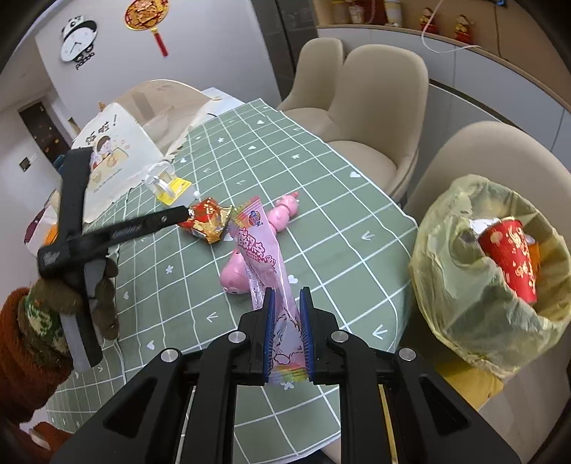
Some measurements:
1. Roughly how much farther back than point (x=326, y=98) is point (x=291, y=76)?
42 cm
2. Distance of point (x=291, y=76) relative to point (x=329, y=101)?
73 cm
3. Point (x=329, y=101) and point (x=403, y=300): which is further from the camera?
point (x=329, y=101)
4. What distance separates point (x=379, y=268) from the camera?
22 cm
5. What is the depth value of point (x=116, y=130)?
41 cm
6. How far off is point (x=435, y=238) from point (x=379, y=268)?
7 cm
